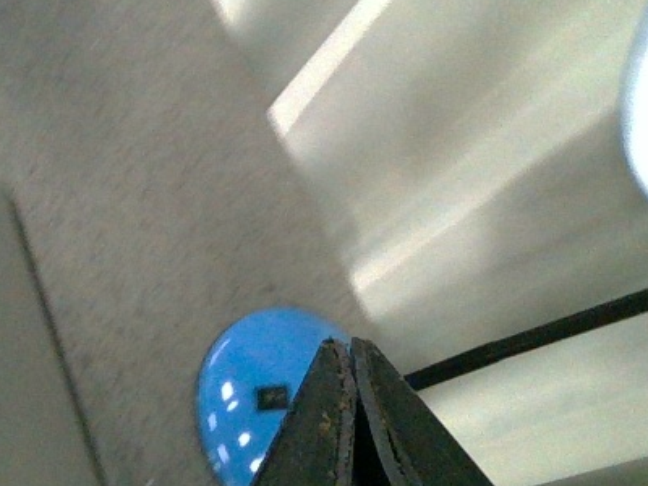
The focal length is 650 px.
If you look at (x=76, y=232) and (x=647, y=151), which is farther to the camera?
(x=76, y=232)

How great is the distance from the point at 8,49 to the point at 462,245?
34.1 cm

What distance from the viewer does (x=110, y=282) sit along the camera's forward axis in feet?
1.288

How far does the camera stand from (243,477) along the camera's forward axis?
0.366 meters

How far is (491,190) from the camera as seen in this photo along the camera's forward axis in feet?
1.327

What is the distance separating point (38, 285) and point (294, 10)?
0.333 meters

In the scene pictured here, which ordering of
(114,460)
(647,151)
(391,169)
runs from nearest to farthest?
1. (647,151)
2. (114,460)
3. (391,169)

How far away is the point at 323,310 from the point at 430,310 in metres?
0.078

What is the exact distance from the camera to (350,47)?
462mm

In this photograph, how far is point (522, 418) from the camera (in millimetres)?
422

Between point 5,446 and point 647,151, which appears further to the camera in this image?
point 5,446

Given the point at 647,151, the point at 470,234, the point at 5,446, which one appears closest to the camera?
the point at 647,151

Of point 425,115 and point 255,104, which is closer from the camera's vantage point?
point 425,115

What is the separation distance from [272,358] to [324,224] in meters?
0.156

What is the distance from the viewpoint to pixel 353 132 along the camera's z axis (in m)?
0.519

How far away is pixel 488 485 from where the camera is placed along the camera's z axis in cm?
7.1

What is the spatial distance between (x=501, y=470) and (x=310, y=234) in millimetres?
218

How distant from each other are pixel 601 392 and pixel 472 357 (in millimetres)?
81

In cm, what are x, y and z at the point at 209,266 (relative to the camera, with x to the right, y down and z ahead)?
(-7.9, 1.6, 44.3)

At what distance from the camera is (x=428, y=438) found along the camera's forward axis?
77mm

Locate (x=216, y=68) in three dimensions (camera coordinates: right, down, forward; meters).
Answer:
(-0.094, -0.151, 0.549)

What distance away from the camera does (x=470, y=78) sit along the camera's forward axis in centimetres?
45.9

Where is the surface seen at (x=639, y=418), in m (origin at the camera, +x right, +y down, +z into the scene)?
(0.170, 0.095, 0.363)
